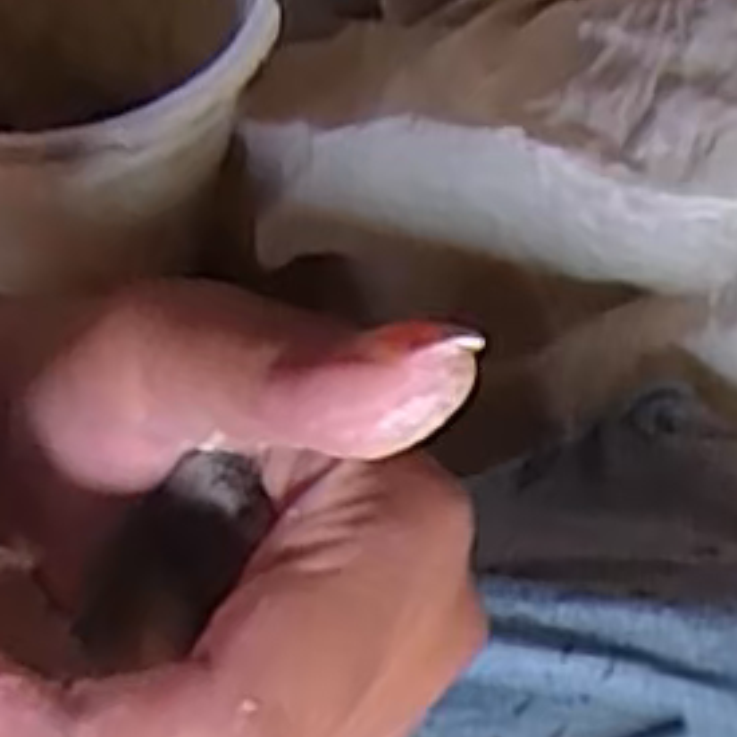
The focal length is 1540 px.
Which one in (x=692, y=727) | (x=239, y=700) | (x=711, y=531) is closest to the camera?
(x=239, y=700)

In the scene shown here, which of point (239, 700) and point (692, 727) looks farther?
point (692, 727)

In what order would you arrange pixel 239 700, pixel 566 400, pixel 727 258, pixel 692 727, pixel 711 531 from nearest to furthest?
pixel 239 700
pixel 692 727
pixel 711 531
pixel 727 258
pixel 566 400

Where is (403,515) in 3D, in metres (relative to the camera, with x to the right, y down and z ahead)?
(0.005, 0.020, 0.205)

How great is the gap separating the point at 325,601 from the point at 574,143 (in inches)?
15.64

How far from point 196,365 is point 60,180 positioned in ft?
1.359

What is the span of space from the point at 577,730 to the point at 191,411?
0.249 meters

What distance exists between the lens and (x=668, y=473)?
1.650 feet

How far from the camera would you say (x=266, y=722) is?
0.186 m

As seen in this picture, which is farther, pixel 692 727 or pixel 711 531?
pixel 711 531

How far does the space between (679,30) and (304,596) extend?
1.345ft

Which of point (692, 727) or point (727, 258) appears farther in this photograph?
point (727, 258)

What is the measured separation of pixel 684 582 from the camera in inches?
17.27

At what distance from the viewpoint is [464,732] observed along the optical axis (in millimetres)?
421

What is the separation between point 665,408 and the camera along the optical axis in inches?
20.34

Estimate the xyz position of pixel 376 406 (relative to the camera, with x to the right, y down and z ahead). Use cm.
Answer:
(0.1, 0.4, 17.3)

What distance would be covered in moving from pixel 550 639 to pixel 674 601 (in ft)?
0.122

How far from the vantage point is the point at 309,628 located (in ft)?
0.630

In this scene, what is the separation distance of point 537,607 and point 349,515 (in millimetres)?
236

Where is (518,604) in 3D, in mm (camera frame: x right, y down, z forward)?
(42, 66, 430)

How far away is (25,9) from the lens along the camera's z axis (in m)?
0.810

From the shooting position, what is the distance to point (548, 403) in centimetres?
62.8

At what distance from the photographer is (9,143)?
1.891ft
